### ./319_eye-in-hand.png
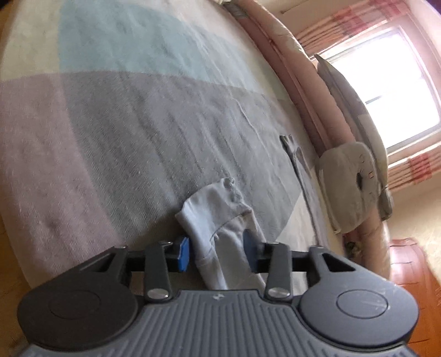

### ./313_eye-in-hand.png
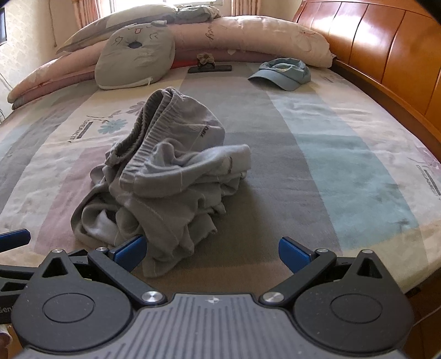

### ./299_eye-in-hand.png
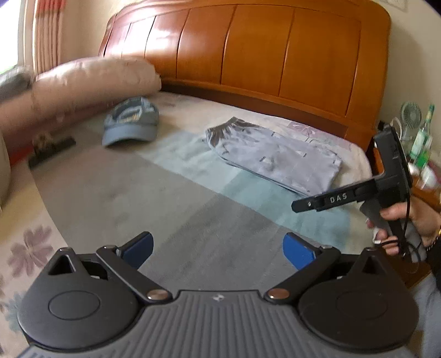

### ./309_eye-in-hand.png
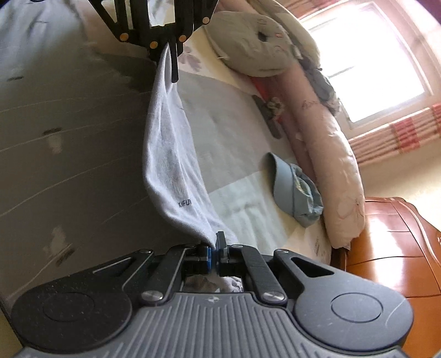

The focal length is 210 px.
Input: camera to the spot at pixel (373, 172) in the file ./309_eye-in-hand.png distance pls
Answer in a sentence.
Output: Along the camera's viewing axis, the spot at pixel (373, 172) in the file ./309_eye-in-hand.png is 1807 mm out.
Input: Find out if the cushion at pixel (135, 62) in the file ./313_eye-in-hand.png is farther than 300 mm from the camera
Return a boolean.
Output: True
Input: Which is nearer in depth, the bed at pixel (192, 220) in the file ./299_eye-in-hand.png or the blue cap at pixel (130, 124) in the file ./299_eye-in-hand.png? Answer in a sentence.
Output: In the depth comparison of the bed at pixel (192, 220) in the file ./299_eye-in-hand.png and the blue cap at pixel (130, 124) in the file ./299_eye-in-hand.png, the closer one is the bed.
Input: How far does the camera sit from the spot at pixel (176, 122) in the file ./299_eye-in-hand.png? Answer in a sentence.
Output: The spot at pixel (176, 122) in the file ./299_eye-in-hand.png is at a depth of 604 mm.
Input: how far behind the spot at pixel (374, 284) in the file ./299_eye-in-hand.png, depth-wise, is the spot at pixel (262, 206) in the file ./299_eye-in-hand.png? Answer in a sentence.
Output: The depth gap between the spot at pixel (374, 284) in the file ./299_eye-in-hand.png and the farther spot at pixel (262, 206) in the file ./299_eye-in-hand.png is 281 mm.
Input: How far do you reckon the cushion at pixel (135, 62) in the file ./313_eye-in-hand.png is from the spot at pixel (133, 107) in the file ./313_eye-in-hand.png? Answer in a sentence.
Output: The spot at pixel (133, 107) in the file ./313_eye-in-hand.png lies at a distance from the cushion at pixel (135, 62) in the file ./313_eye-in-hand.png of about 243 mm.
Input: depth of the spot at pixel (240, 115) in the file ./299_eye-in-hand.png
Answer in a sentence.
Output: As far as I can tell, the spot at pixel (240, 115) in the file ./299_eye-in-hand.png is 682 mm from the camera.
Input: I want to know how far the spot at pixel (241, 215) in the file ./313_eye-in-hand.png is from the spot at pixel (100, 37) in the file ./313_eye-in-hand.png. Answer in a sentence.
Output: The spot at pixel (100, 37) in the file ./313_eye-in-hand.png lies at a distance from the spot at pixel (241, 215) in the file ./313_eye-in-hand.png of about 1083 mm.
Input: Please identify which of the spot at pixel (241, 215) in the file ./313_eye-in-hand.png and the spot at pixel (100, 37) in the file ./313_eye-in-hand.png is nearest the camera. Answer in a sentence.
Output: Between the spot at pixel (241, 215) in the file ./313_eye-in-hand.png and the spot at pixel (100, 37) in the file ./313_eye-in-hand.png, the lens is nearest to the spot at pixel (241, 215) in the file ./313_eye-in-hand.png.
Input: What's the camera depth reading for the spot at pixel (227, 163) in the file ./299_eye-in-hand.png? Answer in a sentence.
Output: The estimated depth of the spot at pixel (227, 163) in the file ./299_eye-in-hand.png from the camera is 435 mm.
